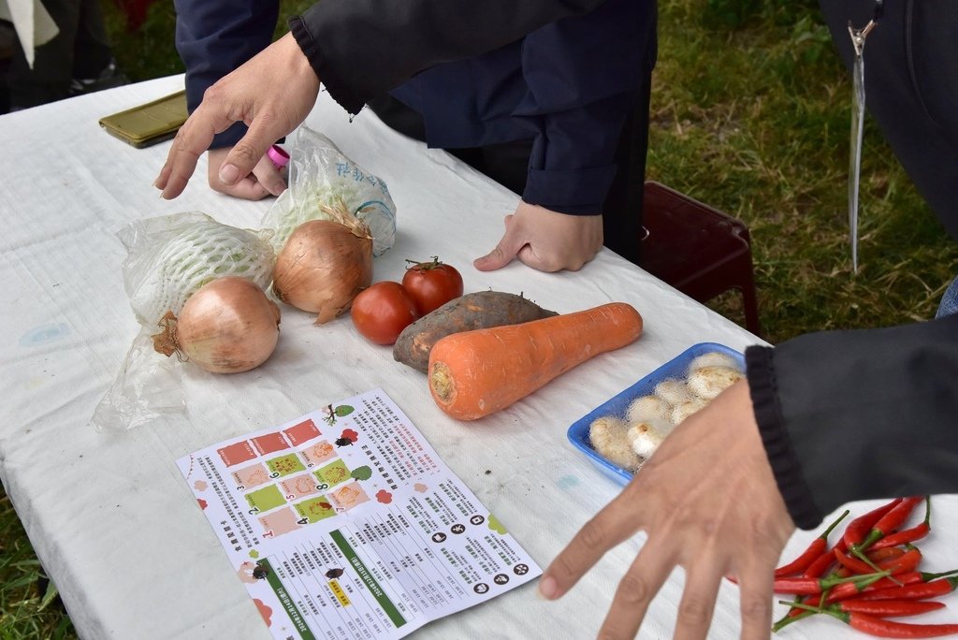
the clear plastic bag at (166,290) real width	12.3 cm
the orange carrot width across	5.7 cm
object length the black jacket cuff at (778,439)	11.3 cm
